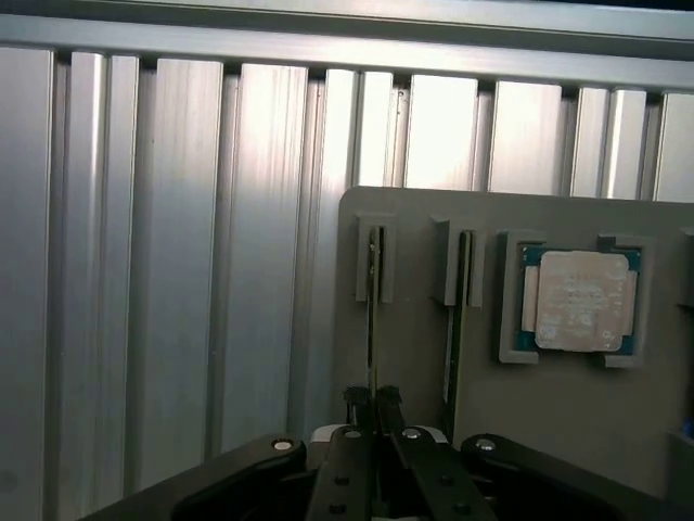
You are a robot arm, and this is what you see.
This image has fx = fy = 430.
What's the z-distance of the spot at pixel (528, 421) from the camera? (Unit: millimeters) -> about 199 mm
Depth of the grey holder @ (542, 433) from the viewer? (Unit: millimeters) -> about 200 mm
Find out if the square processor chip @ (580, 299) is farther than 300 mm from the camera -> no
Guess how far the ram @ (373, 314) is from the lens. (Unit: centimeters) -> about 18.3 cm
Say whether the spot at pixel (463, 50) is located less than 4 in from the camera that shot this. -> no
